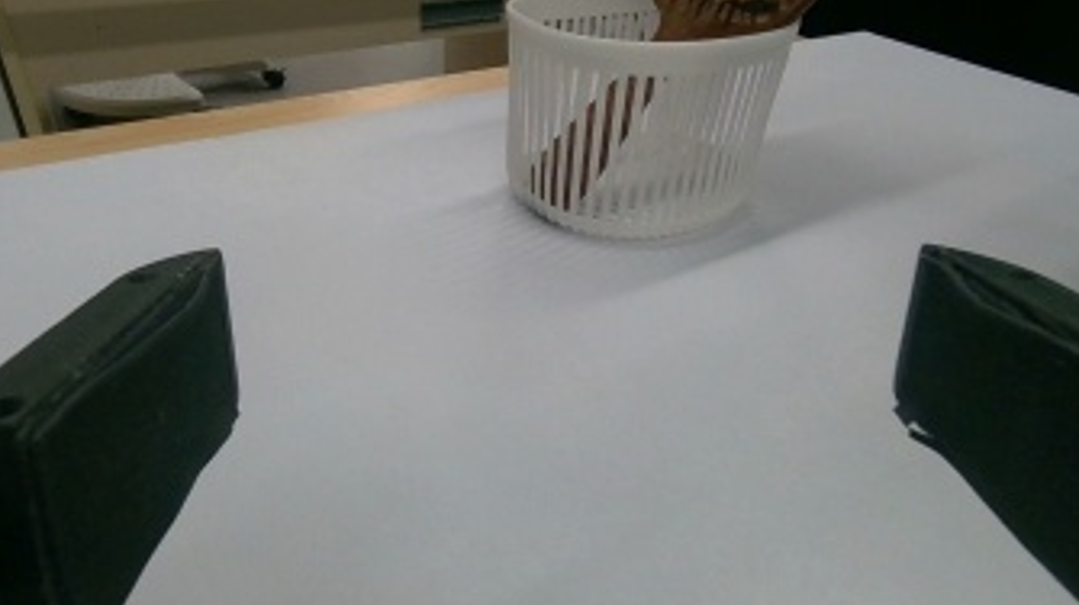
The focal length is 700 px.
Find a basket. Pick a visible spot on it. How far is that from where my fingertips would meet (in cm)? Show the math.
Where the fingertips would meet: pixel (553, 271), depth ≈ 11.2 cm
Basket: pixel (639, 114), depth ≈ 27.8 cm
Ahead = object depth - fingertip depth = 27.8 - 11.2 = 16.6 cm
Right of the fingertips ≈ 5.0 cm
Down from the fingertips ≈ -5.3 cm
Total distance = √(ahead² + right² + down²) = √(16.6² + 5.0² + (-5.3)²) = 18.1 cm
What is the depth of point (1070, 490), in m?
0.068
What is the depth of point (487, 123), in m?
0.433
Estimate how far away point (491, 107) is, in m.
0.454
